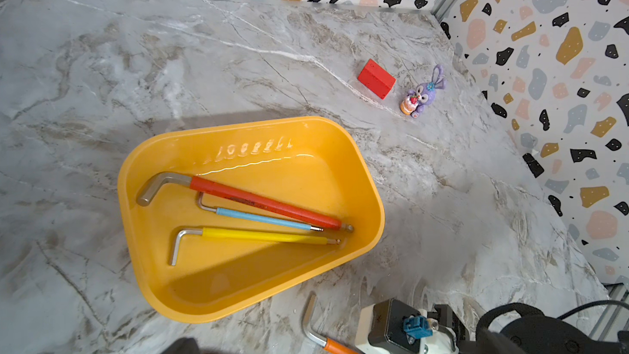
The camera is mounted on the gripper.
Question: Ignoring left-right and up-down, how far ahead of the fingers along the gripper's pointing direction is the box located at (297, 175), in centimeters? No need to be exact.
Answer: 28 cm

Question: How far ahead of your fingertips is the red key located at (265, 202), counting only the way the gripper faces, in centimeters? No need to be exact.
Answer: 22 cm

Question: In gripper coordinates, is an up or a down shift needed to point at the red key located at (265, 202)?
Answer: down

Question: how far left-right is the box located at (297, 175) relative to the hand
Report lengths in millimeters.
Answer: 54 mm left

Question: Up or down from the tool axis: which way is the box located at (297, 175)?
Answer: down

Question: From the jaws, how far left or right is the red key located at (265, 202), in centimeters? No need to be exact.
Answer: 8 cm left

